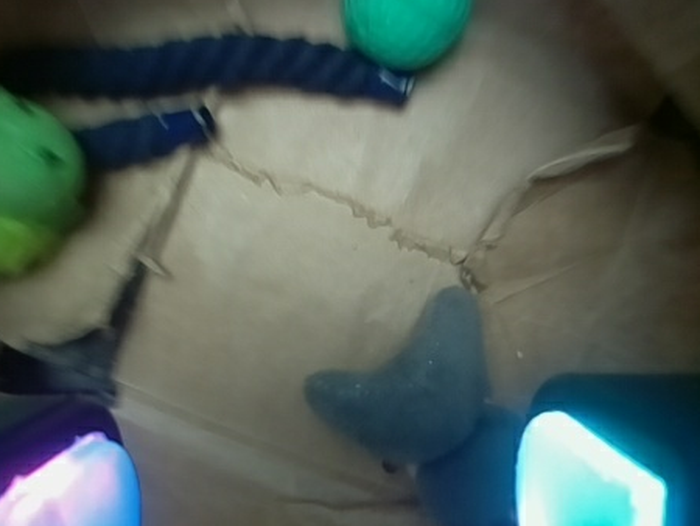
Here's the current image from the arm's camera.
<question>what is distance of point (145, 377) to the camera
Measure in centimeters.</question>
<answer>That's 18.1 cm.</answer>
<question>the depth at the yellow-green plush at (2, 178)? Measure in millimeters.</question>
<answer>133 mm, roughly.</answer>
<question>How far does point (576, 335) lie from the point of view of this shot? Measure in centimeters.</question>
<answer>Roughly 18.7 cm.</answer>
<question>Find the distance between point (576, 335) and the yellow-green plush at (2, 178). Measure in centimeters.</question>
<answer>Around 19.2 cm, point to point.</answer>
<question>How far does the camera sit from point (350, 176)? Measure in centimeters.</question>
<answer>That's 18.1 cm.</answer>
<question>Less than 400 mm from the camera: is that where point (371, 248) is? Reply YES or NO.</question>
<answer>YES.</answer>
